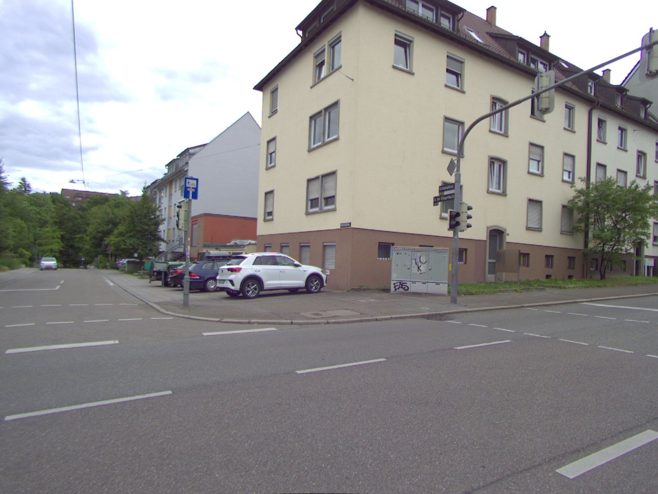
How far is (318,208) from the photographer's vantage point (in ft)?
58.3

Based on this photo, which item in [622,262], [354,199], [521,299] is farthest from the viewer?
[622,262]

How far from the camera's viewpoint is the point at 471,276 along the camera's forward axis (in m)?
19.7

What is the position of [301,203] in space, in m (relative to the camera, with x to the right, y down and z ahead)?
(-1.32, -1.97, 19.33)

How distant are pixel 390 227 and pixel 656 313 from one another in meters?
8.99

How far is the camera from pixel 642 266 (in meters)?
29.1

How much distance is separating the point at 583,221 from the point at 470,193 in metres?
8.63

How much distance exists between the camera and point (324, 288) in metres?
16.1

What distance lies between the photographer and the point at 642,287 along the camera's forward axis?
18544mm

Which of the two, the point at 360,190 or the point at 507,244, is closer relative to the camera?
the point at 360,190

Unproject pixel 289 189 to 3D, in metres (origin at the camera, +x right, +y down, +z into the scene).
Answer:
(-2.00, -2.79, 20.50)

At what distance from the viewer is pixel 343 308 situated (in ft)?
34.8

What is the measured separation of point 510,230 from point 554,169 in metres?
5.28

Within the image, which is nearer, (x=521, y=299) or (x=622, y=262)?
(x=521, y=299)

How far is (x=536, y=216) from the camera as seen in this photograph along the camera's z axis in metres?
22.7

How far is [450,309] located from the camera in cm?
1132

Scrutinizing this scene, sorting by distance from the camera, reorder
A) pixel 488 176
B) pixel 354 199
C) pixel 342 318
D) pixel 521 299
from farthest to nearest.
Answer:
pixel 488 176 → pixel 354 199 → pixel 521 299 → pixel 342 318

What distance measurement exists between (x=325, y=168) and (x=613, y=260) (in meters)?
22.1

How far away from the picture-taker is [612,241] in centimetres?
2274

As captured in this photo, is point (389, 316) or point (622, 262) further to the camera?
point (622, 262)

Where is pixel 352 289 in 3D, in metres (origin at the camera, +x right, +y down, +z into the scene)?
(0.86, 1.53, 15.26)

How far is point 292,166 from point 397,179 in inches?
230

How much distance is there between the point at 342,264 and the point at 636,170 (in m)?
25.8
